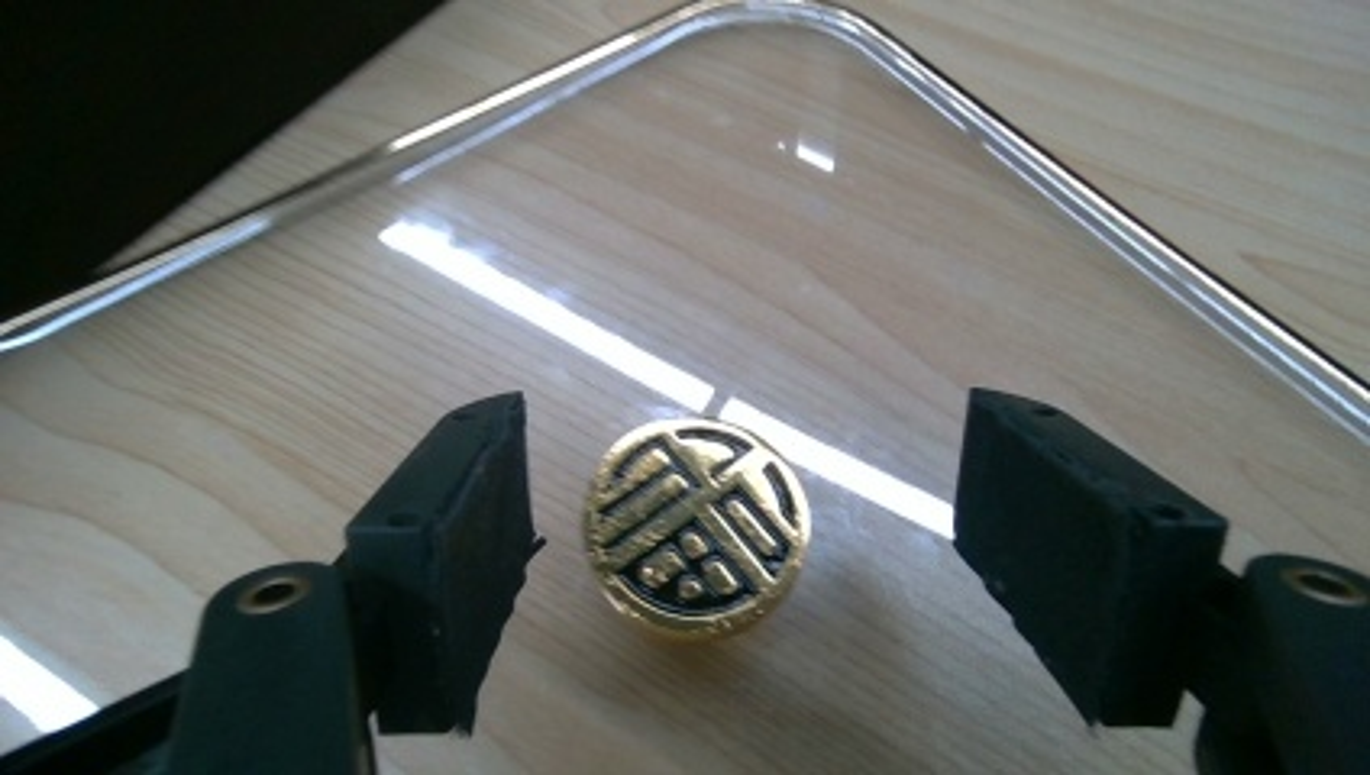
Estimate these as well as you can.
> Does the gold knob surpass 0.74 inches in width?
Yes
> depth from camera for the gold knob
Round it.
Roughly 4 inches
